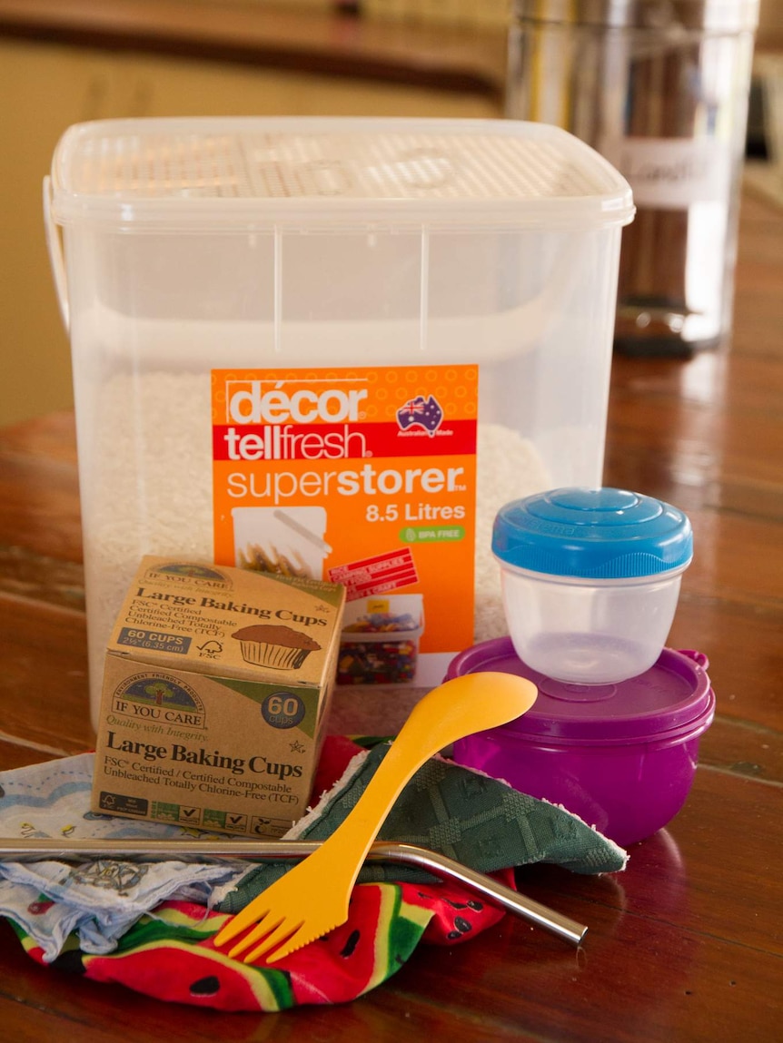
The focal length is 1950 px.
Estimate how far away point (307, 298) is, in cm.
84.8
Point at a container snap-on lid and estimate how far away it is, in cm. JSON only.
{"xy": [331, 175], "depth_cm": 88.1}
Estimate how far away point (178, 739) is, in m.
0.783
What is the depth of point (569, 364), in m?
0.879
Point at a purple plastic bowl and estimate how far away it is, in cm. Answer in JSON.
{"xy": [599, 740], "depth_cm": 76.1}
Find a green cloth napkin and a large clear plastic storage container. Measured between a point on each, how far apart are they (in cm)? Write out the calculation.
Green cloth napkin: pixel (448, 826), depth ≈ 76.4 cm
Large clear plastic storage container: pixel (316, 309), depth ≈ 84.9 cm
Offset in the image plane ≈ 21.8 cm
Depth offset = 84.9 - 76.4 = 8.5 cm
Distance = sqrt(offset in the image plane^2 + depth offset^2) = sqrt(21.8^2 + 8.5^2) = 23.4 cm
